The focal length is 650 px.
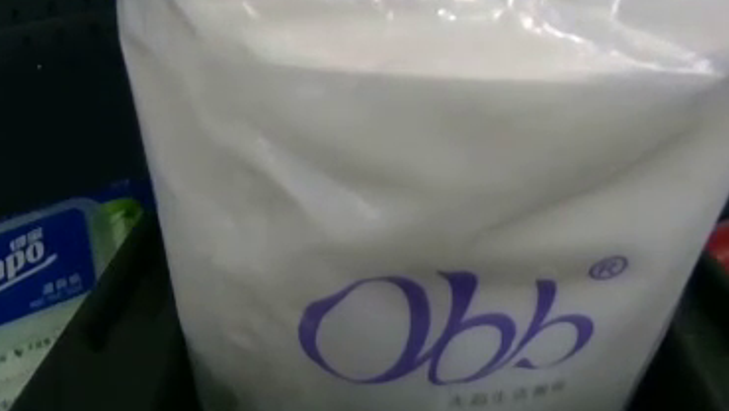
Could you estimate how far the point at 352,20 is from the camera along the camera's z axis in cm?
6.1

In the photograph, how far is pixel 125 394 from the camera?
83 mm

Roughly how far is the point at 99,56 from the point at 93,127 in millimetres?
80

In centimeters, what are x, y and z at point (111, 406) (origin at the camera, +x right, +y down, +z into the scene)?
(-3.2, 2.5, 8.2)

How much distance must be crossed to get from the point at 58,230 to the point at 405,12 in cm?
32.3

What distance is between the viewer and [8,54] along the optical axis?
489 mm

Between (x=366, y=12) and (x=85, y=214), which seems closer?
(x=366, y=12)

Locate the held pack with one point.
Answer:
[473,172]

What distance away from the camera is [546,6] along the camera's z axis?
2.43 inches

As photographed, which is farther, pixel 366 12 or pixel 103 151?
pixel 103 151

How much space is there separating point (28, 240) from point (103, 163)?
0.121m

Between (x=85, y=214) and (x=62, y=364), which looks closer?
(x=62, y=364)

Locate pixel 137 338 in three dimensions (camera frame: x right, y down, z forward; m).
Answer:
(-0.032, 0.019, 0.092)

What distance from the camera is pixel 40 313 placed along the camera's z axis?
0.306m

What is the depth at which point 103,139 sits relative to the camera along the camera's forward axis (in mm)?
460

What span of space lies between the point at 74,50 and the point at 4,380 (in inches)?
11.78

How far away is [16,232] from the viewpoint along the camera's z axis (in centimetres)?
34.0

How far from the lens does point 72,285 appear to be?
1.031 feet
